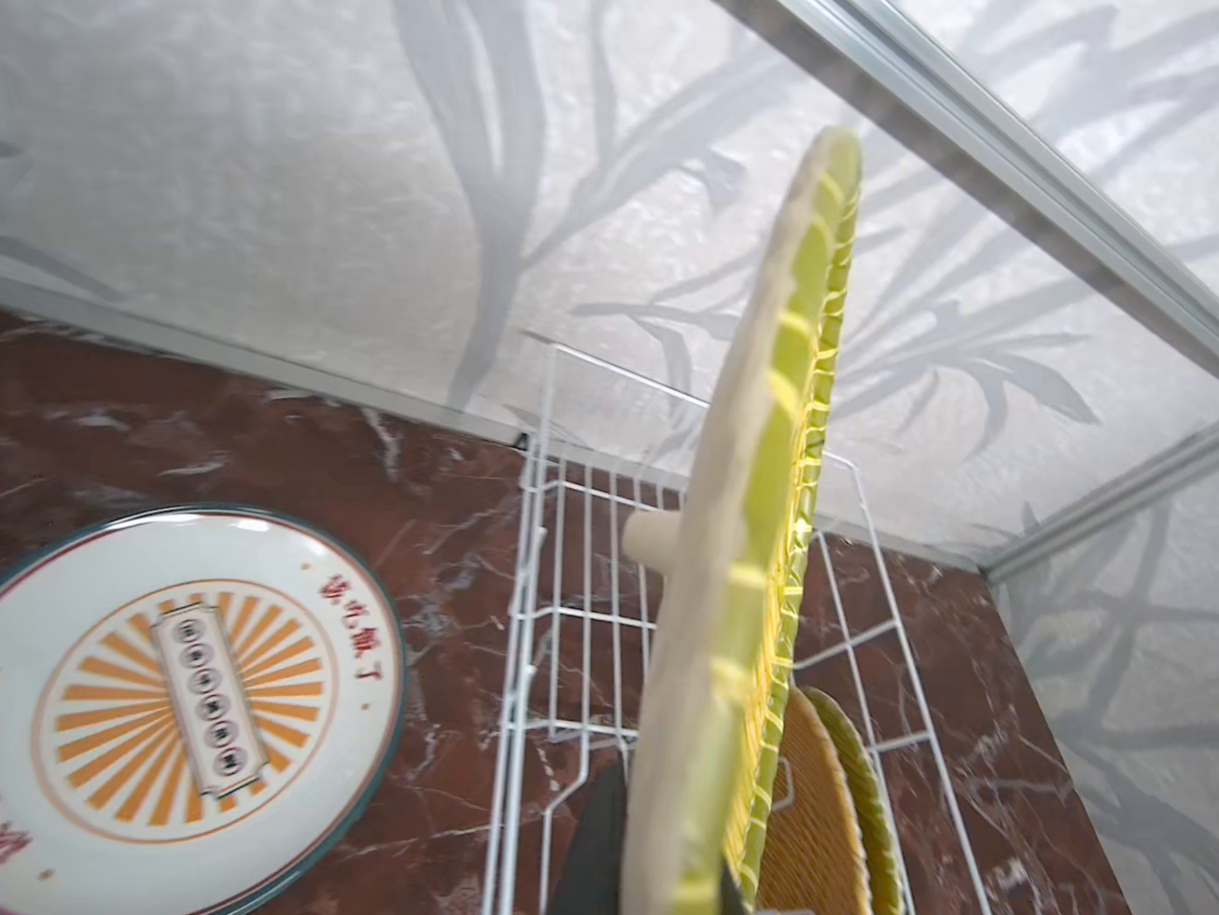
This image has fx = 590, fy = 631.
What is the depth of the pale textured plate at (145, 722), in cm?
27.6
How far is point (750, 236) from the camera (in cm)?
45.3
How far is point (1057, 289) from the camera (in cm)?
53.0
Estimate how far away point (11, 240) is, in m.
0.392
